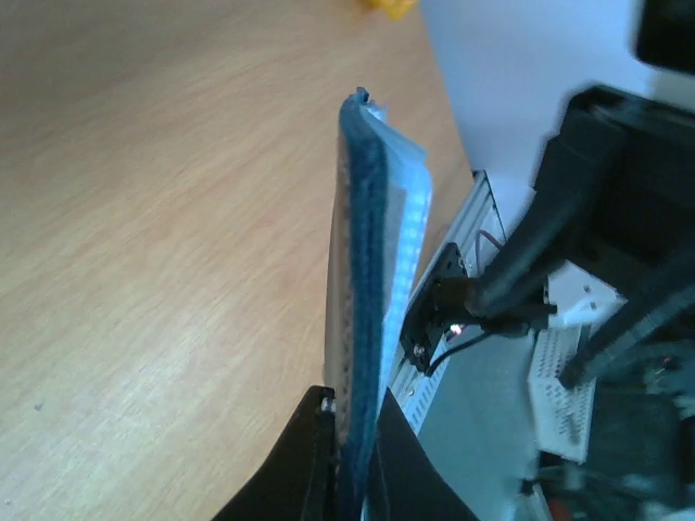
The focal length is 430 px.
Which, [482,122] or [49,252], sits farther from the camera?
[482,122]

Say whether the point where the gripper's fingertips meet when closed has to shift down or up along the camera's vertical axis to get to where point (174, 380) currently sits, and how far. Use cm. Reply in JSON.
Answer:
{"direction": "down", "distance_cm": 4.8}

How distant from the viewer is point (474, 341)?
22.97 inches

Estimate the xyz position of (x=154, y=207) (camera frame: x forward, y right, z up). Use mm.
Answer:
(278, -124, 33)

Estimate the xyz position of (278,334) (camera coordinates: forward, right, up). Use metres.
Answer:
(0.356, -0.055, -0.065)

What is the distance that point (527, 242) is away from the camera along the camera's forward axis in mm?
136

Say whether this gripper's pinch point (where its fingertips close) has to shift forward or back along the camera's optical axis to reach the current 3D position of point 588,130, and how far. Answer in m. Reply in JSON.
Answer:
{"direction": "forward", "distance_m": 0.053}

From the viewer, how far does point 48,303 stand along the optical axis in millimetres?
227

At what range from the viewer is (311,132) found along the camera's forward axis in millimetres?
404

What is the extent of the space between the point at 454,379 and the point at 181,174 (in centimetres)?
46.8

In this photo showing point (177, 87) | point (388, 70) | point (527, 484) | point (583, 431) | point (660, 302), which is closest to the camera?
point (660, 302)

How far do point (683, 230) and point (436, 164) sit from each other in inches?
18.89

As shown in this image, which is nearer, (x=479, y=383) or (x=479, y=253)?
(x=479, y=383)

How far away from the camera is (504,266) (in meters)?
0.134

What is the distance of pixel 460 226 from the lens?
0.666 meters

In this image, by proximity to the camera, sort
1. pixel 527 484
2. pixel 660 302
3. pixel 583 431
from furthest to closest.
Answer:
pixel 583 431
pixel 527 484
pixel 660 302

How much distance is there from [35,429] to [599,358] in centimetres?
26.0

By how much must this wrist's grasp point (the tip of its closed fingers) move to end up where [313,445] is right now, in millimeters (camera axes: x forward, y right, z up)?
(-30, -5, 5)

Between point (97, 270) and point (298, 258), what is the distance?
0.551 feet

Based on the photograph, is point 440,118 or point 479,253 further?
point 479,253

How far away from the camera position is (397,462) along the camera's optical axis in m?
0.060

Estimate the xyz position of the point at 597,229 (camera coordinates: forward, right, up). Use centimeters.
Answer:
(17.6, 10.6, 1.2)

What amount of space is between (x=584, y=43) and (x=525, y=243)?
592 millimetres

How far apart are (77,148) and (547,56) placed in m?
0.616

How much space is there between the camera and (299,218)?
0.384m

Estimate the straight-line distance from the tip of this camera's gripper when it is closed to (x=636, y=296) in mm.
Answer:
86

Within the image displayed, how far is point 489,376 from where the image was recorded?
0.702 metres
